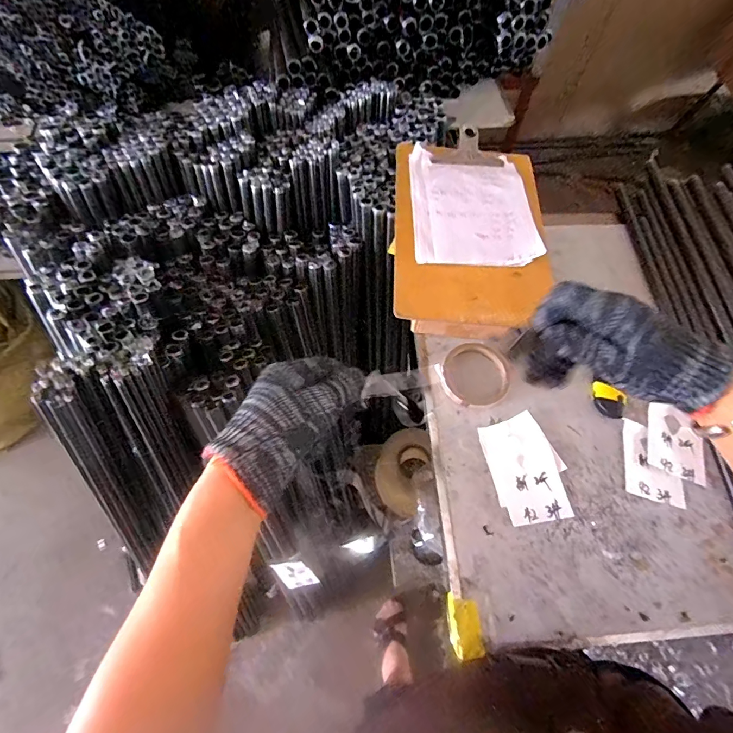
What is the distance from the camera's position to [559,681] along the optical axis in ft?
1.382

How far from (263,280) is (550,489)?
539 mm

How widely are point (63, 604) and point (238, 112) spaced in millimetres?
1390

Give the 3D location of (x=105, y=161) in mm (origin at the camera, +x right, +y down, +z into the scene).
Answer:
(-420, -330, 671)

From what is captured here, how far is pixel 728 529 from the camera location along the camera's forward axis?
0.496m

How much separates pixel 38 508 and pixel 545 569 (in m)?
1.427

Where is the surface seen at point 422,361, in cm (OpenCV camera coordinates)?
(7.8, -0.7, 57.6)

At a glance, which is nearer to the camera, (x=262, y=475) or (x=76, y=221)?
(x=262, y=475)

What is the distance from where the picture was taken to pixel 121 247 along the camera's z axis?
66.9 centimetres

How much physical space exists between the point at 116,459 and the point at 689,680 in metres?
1.467

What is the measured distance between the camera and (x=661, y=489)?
51.3cm

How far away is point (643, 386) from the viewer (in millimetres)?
300

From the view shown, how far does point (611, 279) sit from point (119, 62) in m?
0.879

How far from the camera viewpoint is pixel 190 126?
2.329 ft

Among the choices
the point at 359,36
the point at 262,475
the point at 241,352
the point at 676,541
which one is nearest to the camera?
the point at 262,475

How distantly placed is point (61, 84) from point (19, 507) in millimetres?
1165

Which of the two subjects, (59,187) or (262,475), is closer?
(262,475)

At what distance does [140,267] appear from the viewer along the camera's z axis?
0.644m

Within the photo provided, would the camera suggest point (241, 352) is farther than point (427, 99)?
No

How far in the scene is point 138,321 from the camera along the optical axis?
24.85 inches

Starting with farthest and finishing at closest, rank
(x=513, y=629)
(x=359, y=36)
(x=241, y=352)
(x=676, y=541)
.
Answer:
(x=359, y=36), (x=241, y=352), (x=676, y=541), (x=513, y=629)

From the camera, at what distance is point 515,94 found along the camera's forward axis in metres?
0.889

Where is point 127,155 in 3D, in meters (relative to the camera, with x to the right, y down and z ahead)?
(-0.388, -0.343, 0.676)
